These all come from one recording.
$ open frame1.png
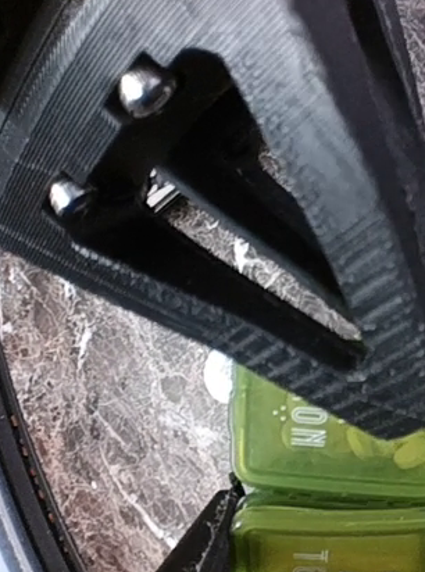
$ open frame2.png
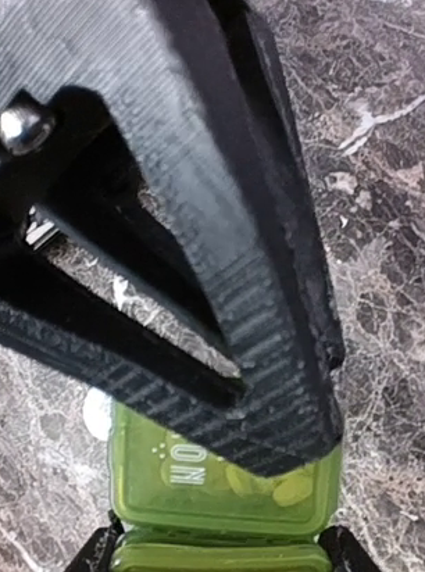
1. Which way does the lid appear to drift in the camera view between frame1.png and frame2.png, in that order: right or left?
left
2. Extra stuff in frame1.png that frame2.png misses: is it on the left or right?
left
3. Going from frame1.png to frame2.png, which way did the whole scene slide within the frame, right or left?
left
